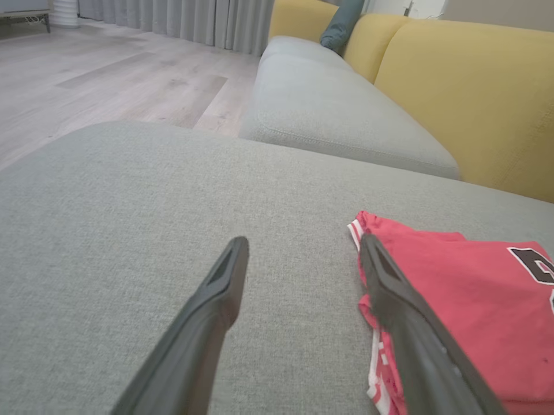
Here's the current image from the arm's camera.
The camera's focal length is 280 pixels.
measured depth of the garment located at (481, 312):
18.8 centimetres
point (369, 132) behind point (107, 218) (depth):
41.5 centimetres
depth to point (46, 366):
15.5 centimetres
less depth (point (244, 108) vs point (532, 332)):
point (532, 332)
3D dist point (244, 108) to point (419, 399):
184.0 centimetres
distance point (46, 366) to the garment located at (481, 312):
27.9 centimetres
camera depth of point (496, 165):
63.5 centimetres
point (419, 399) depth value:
5.6 centimetres
